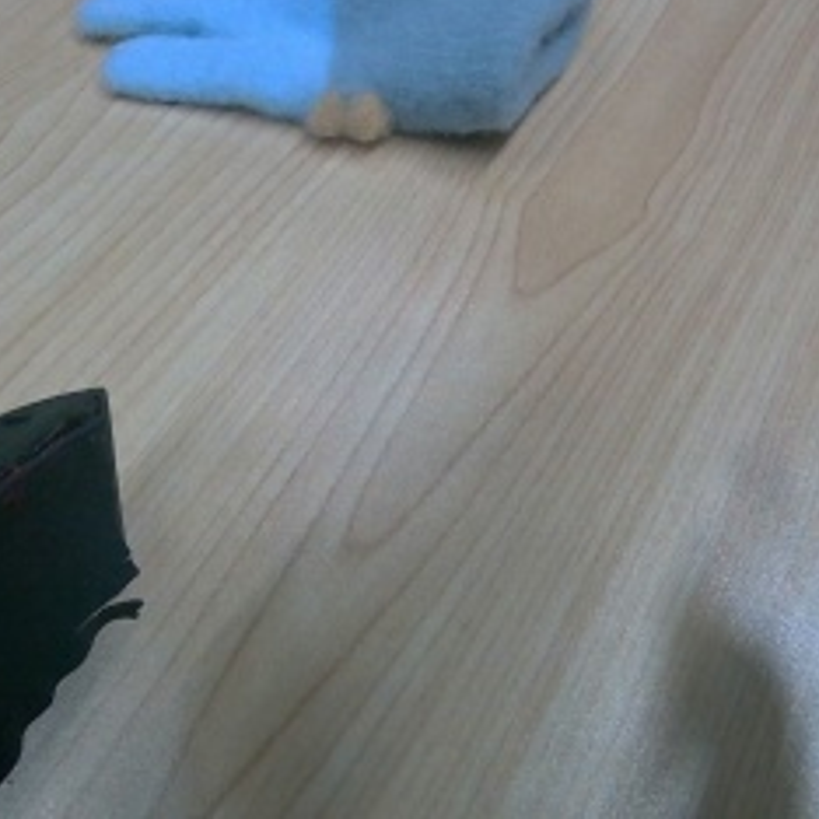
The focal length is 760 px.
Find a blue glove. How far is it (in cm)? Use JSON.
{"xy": [351, 57], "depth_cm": 16.9}
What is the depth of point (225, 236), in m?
0.157
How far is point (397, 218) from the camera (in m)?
0.157
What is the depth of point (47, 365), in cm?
14.0
